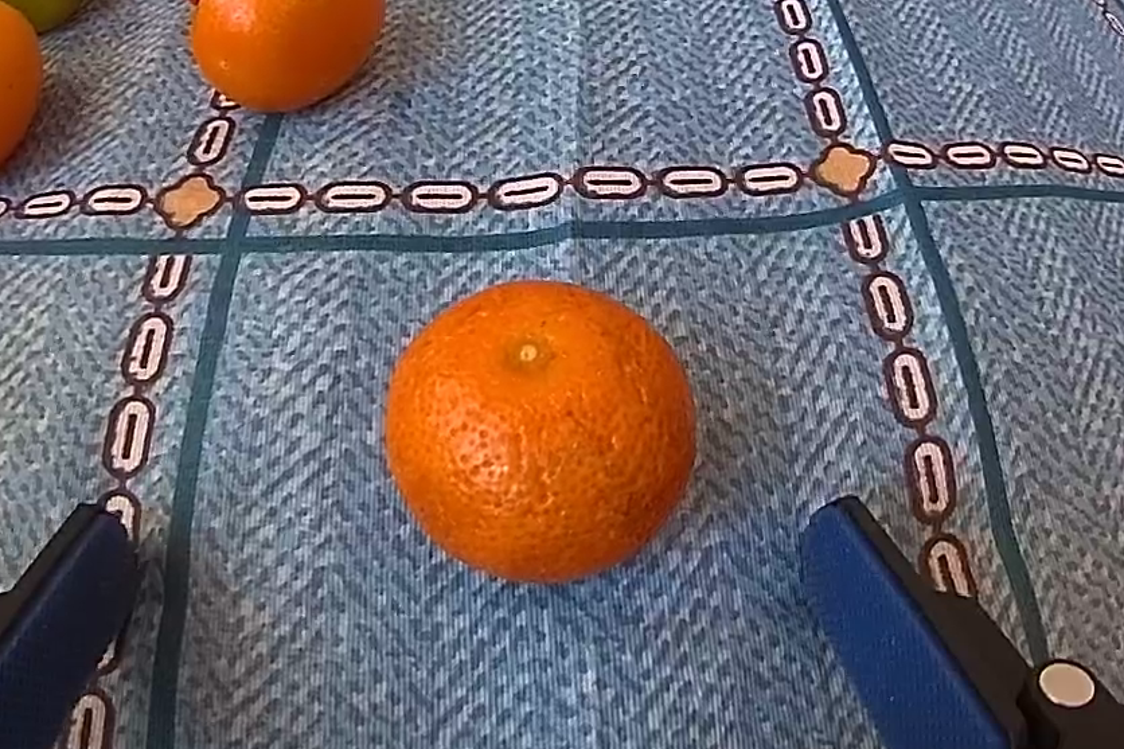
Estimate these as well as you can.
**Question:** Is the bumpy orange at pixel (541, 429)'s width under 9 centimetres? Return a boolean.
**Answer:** True

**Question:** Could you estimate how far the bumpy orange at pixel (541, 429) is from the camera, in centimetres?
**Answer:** The bumpy orange at pixel (541, 429) lies at roughly 9.0 centimetres from the camera.

